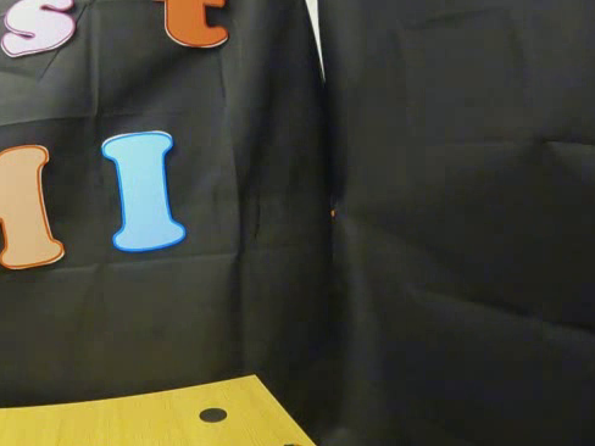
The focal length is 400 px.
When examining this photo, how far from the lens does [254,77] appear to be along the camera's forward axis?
120.1 centimetres

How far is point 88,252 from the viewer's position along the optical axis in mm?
985

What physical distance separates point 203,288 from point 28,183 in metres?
0.604

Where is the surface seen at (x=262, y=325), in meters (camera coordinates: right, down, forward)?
(-0.103, 0.362, 1.225)

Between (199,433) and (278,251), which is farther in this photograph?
(278,251)

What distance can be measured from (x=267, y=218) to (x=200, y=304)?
0.357 m

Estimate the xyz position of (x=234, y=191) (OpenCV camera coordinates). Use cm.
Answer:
(-17.8, -10.6, 117.8)

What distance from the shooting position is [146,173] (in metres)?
1.064

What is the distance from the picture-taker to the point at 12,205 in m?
0.889

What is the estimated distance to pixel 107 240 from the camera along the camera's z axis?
1.014 m

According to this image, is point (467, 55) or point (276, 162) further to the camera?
point (276, 162)

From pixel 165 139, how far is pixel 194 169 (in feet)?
0.434

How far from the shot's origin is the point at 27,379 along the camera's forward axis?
2.885ft

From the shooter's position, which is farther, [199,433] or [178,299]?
[178,299]

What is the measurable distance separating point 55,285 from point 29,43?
853 millimetres

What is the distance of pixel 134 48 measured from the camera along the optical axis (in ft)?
3.423

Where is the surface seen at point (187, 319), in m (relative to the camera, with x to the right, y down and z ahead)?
(-0.313, 0.312, 1.096)

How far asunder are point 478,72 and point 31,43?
118.8 centimetres

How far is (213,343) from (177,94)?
861 mm

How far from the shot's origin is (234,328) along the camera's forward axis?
117.6 centimetres

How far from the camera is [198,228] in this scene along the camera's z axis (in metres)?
1.136
